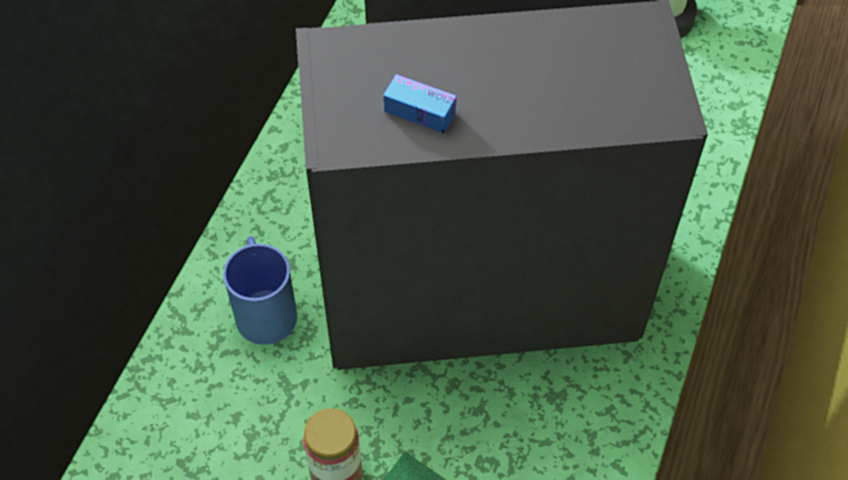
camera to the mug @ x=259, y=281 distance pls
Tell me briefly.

It's about 1.57 m away.

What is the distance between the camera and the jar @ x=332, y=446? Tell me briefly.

Maybe 1.34 m.

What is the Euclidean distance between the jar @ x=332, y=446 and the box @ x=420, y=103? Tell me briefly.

Looks like 0.40 m.

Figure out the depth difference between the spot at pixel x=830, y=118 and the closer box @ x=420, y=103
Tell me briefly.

Estimated 1.45 m.

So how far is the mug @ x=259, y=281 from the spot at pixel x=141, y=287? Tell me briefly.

That's roughly 0.40 m.

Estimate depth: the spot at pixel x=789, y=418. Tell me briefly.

Close to 2.01 m.

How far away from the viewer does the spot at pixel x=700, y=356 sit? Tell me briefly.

About 2.32 m from the camera.

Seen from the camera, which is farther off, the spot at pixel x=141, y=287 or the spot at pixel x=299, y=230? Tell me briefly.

The spot at pixel x=141, y=287, it's more distant.

